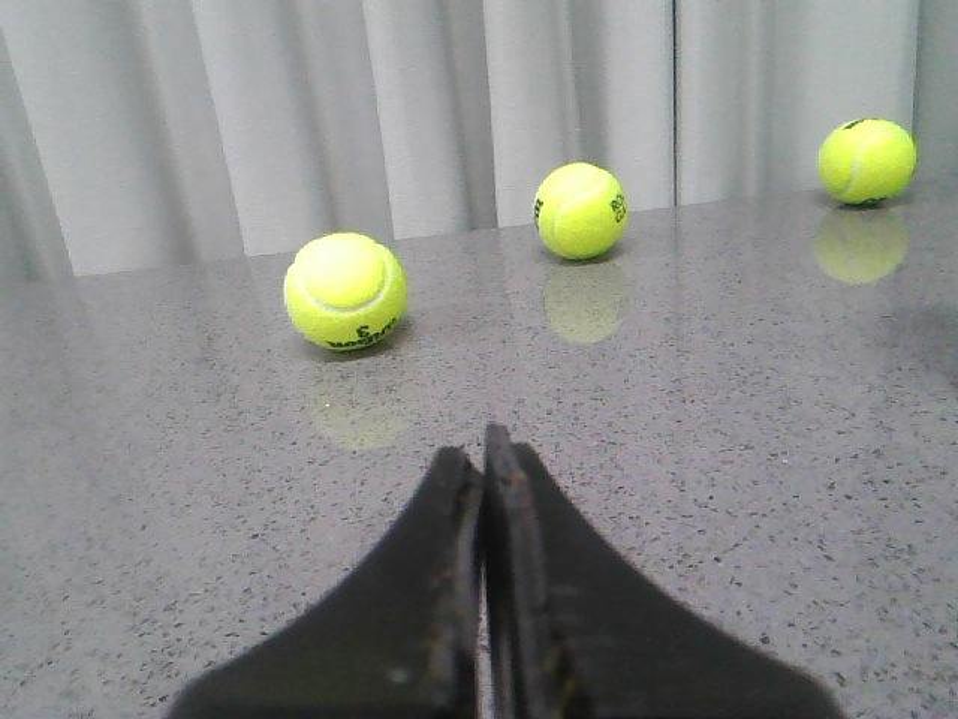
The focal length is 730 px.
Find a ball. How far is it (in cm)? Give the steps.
Position in the image: (348, 289)
Edges: (283, 292), (407, 292)
Size in the image = 407 - 283 = 124 px
Physical size ≈ 7.2 cm
Distance from the camera = focal length × physical size / size in the image = 730 × 7.2 / 124 = 42.4 cm
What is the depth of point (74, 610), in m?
0.256
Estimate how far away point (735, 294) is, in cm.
44.6
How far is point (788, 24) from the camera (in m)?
0.631
